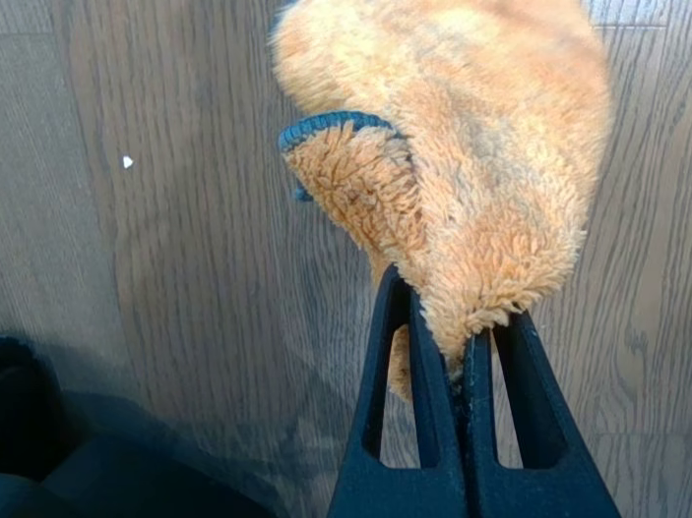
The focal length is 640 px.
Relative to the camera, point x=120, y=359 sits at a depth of 52.1 cm.
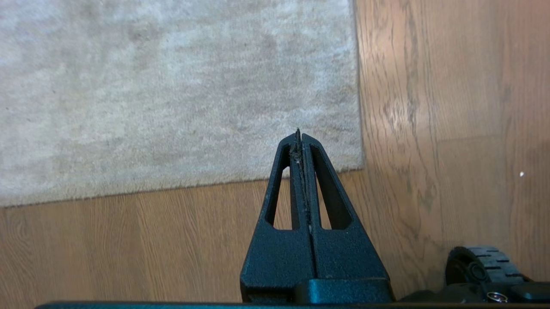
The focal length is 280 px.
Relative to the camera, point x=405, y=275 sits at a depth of 58.3 cm.
